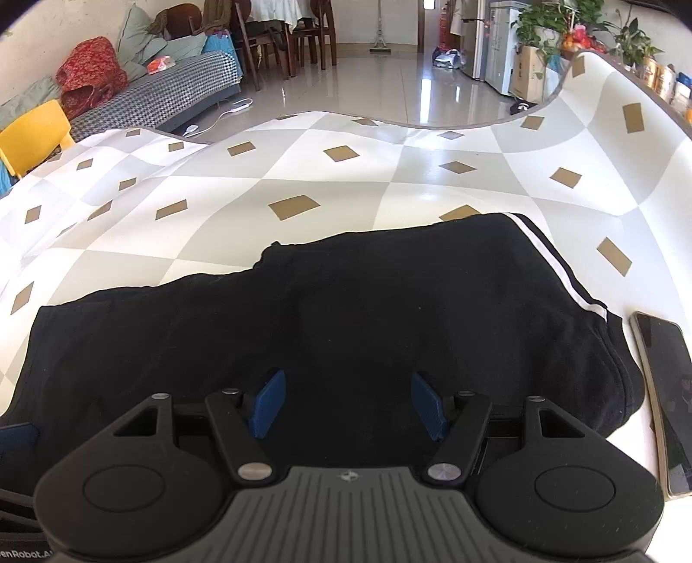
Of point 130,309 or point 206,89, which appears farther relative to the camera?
point 206,89

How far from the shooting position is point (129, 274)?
0.263 meters

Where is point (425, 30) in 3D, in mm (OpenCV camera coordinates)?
(1058, -3690, 3157)

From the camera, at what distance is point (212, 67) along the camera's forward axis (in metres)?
1.387

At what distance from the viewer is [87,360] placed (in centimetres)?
18.9

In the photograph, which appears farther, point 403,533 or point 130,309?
point 130,309

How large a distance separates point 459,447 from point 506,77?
240.0 cm

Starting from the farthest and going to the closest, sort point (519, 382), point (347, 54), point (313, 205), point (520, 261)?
point (347, 54) → point (313, 205) → point (520, 261) → point (519, 382)

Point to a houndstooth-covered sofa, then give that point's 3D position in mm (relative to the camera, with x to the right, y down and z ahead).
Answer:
(172,90), at (-851, -1018, 1146)

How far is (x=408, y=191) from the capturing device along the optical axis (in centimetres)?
32.8

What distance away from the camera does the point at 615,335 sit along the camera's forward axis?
0.157m

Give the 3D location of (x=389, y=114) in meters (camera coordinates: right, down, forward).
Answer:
(0.222, -0.985, 1.498)

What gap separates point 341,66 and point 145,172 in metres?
2.692

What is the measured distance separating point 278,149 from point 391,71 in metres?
2.672

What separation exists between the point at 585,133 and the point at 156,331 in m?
0.627

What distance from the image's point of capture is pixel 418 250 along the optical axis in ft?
0.693

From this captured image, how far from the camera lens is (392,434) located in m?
0.150

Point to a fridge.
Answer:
(493, 39)

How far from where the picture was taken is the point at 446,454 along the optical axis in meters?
0.062
